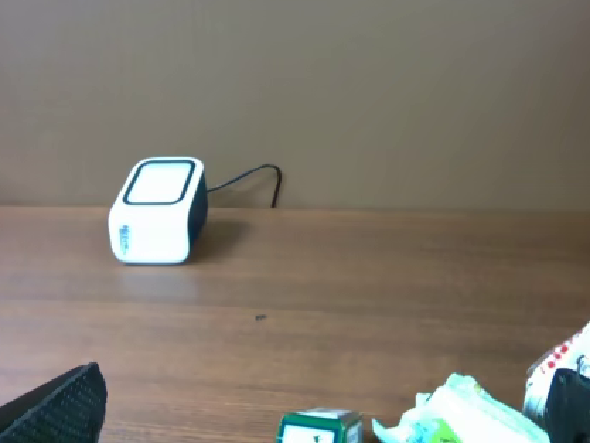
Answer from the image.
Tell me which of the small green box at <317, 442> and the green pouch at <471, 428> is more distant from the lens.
the green pouch
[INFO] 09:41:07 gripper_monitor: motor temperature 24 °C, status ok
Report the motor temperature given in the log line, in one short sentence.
The motor temperature is 24 °C.
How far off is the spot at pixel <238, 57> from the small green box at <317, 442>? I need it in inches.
19.0 inches
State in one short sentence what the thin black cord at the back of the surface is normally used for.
A cord like that is normally used to carry power or data to a device.
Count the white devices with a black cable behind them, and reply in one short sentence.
There is one white device with a black cable behind it.
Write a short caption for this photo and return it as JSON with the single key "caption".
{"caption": "A white device with a black cable on a brown wooden surface, with a small green box and a crinkled packet nearer the camera"}
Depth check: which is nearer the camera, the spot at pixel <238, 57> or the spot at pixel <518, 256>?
the spot at pixel <518, 256>
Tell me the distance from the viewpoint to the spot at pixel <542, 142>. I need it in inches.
22.1 inches
